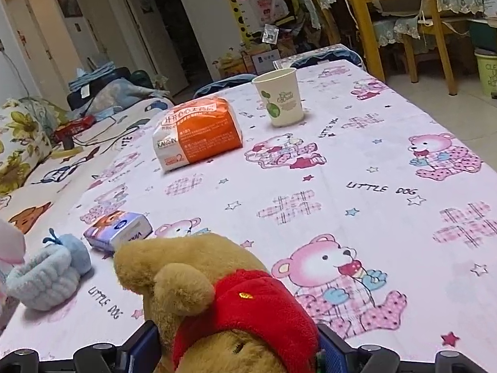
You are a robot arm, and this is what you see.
**Suppose the tissue pack seen at (118, 227) leans over sideways onto the paper cup seen at (278, 88). Which side of the tissue pack seen at (118, 227) should be propped, right or left, camera's view?**
right

**An arm moving in from the image's left side grabs the first object it reaches horizontally. Which is it, the paper cup seen at (278, 88) or the orange-and-white packet seen at (197, 130)?**
the orange-and-white packet

**Suppose the tissue pack seen at (118, 227) gets nudged to the left in the picture; would it end up more centred?**
no

**In top-left-origin pixel coordinates, would checking whether the y of the tissue pack seen at (118, 227) is below the y of the paper cup seen at (278, 88) numerically return true?**
no

